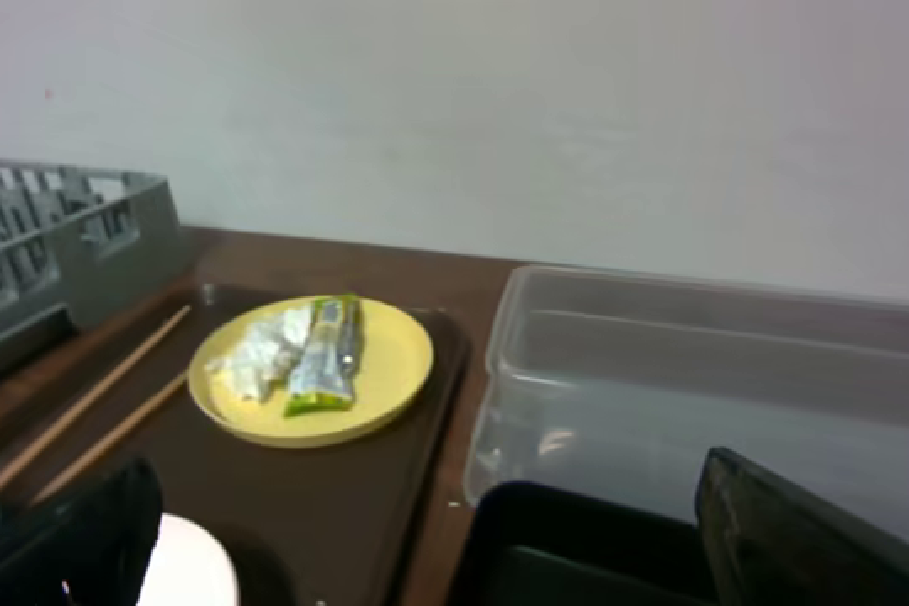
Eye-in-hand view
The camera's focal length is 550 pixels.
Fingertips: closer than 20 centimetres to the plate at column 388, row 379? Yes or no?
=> no
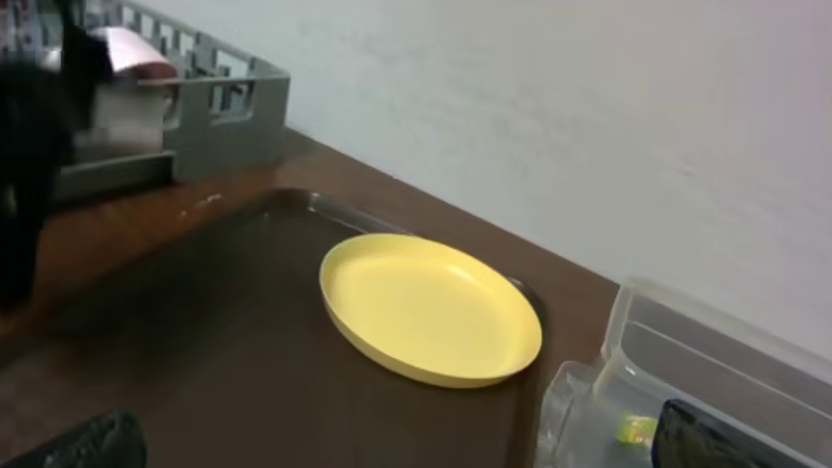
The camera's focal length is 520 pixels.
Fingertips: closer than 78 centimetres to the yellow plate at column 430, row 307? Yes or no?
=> yes
